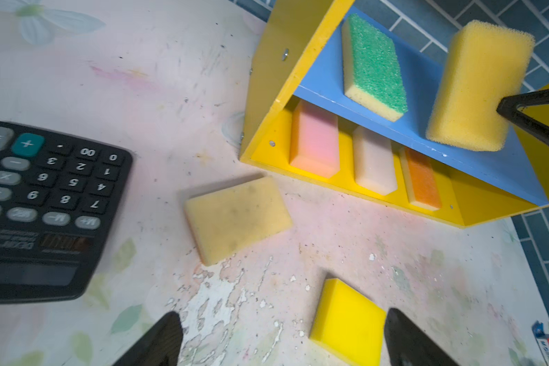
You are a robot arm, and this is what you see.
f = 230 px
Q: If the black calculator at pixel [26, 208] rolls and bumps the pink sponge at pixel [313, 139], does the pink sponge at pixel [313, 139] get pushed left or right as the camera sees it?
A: Right
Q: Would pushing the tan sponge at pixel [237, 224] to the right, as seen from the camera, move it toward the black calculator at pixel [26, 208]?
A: No
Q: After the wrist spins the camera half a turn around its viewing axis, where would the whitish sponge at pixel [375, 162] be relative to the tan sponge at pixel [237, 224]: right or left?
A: Left
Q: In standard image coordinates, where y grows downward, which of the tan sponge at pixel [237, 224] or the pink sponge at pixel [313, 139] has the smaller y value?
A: The pink sponge
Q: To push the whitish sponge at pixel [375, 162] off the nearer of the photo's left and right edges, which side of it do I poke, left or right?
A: Left
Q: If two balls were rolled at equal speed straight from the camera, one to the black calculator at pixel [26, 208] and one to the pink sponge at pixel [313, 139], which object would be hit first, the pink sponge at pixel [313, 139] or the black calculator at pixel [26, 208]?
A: The black calculator
